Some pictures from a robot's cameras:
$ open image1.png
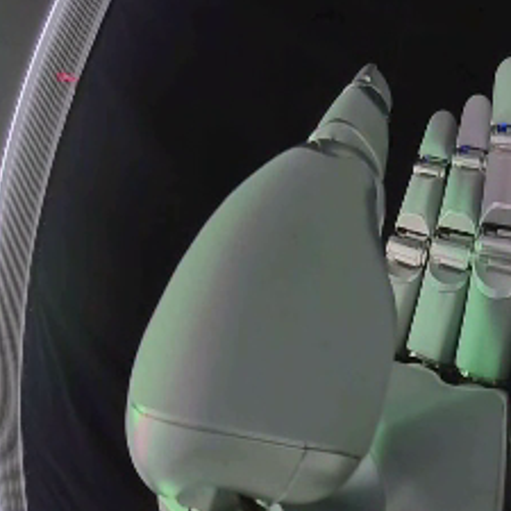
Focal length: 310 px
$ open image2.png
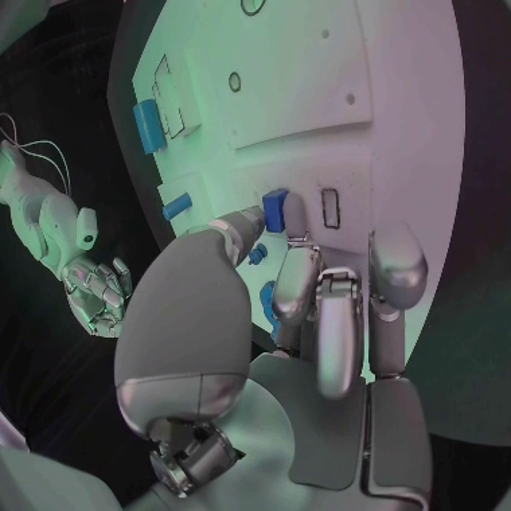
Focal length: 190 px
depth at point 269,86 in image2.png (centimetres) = 10
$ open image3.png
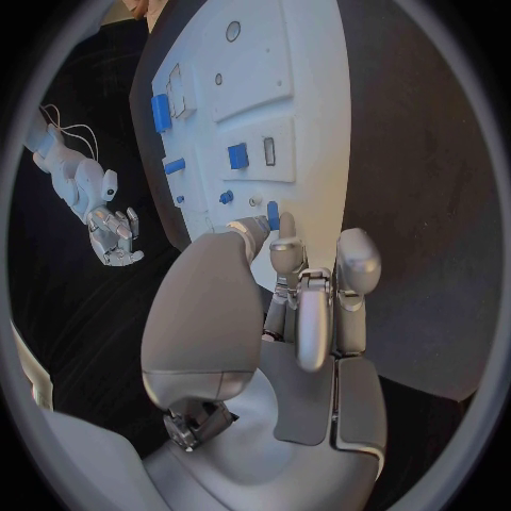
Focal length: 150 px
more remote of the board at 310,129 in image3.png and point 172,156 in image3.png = point 172,156 in image3.png
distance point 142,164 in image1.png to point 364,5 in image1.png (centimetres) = 69
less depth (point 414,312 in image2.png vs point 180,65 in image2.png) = point 414,312 in image2.png
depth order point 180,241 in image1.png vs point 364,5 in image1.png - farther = point 180,241 in image1.png
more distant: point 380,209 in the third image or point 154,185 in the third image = point 154,185 in the third image
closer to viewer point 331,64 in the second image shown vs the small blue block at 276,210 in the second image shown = point 331,64 in the second image shown
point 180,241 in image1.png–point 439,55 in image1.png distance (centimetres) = 69
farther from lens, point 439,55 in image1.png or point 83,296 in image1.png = point 83,296 in image1.png
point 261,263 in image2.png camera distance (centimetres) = 21
